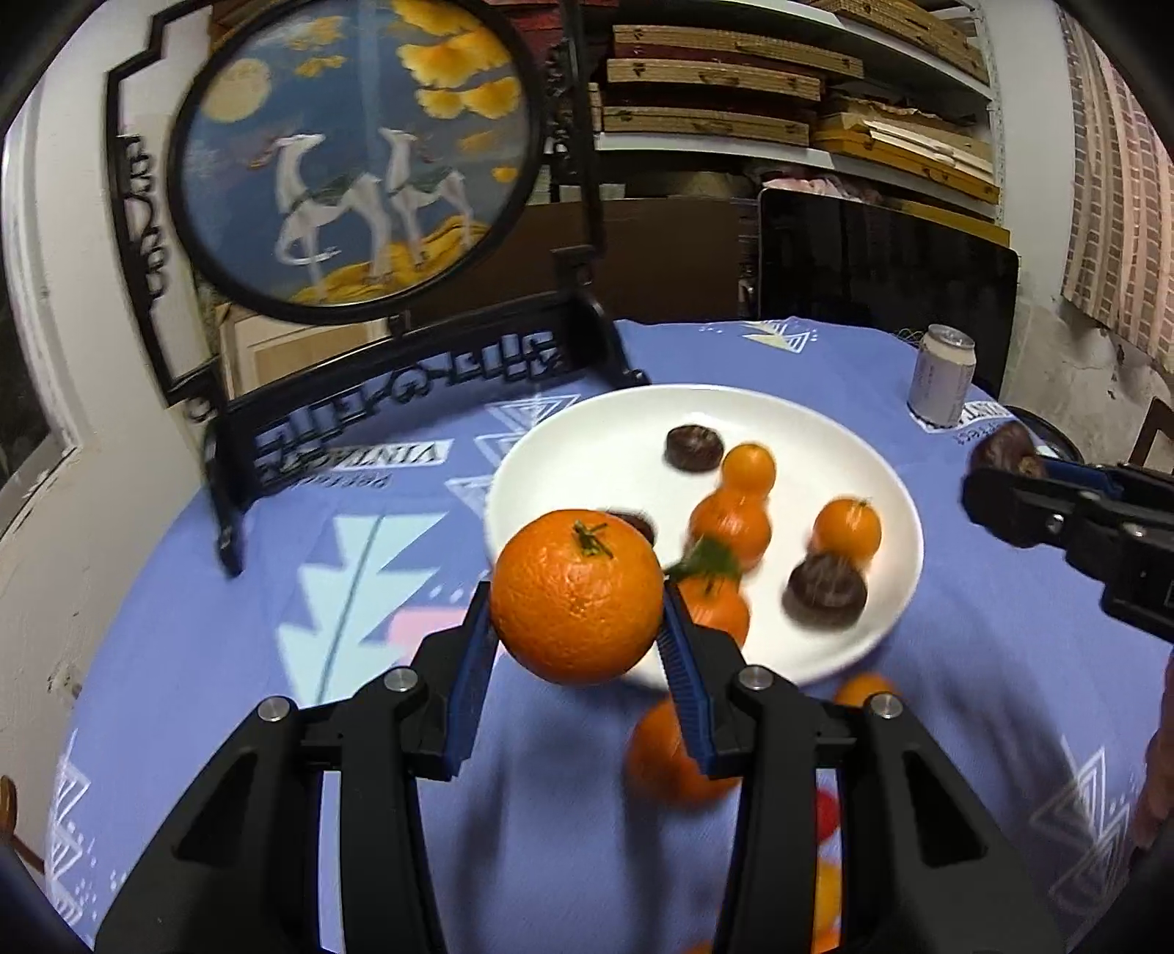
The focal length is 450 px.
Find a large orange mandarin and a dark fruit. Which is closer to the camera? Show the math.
Large orange mandarin: pixel (577, 591), depth ≈ 9.5 cm
Dark fruit: pixel (695, 448), depth ≈ 29.5 cm
Compare the depths: 9.5 < 29.5
Answer: large orange mandarin
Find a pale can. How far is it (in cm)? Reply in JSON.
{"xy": [943, 372], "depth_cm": 31.4}
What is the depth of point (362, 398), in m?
0.335
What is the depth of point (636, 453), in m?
0.324
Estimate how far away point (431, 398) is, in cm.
38.6
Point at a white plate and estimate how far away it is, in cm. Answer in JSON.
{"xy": [596, 455], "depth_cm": 31.9}
